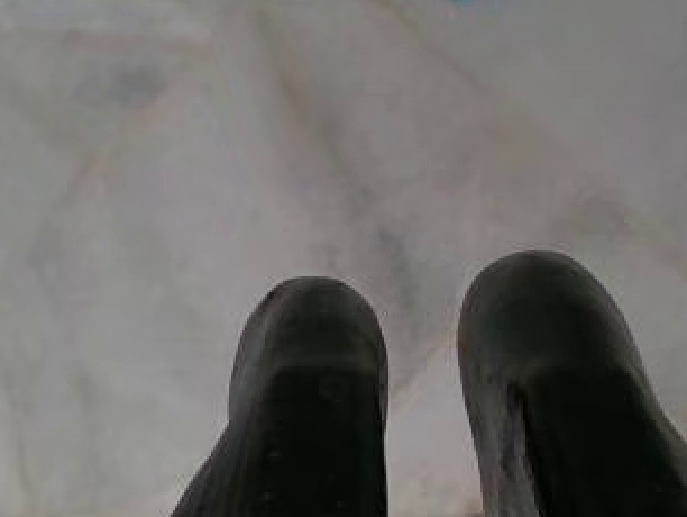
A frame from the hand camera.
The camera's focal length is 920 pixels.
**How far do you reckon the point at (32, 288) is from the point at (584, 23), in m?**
0.490

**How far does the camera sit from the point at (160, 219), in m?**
0.744

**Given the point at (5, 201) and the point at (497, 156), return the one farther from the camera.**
point at (5, 201)

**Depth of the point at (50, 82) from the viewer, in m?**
0.780

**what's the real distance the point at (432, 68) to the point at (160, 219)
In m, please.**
0.247

